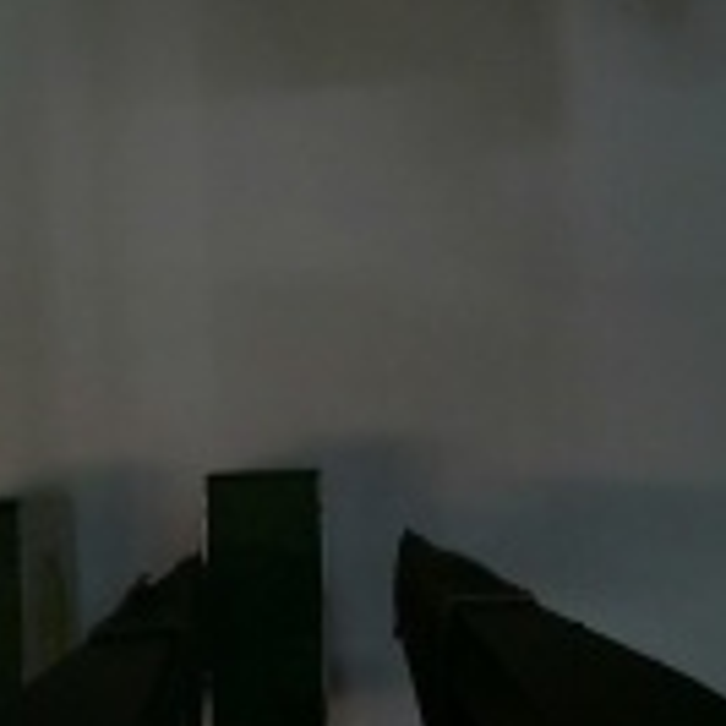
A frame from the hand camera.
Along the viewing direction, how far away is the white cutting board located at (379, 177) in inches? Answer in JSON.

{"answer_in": 7.4}

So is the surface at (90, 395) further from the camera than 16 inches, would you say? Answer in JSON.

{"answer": false}

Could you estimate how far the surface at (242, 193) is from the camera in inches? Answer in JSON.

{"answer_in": 7.3}

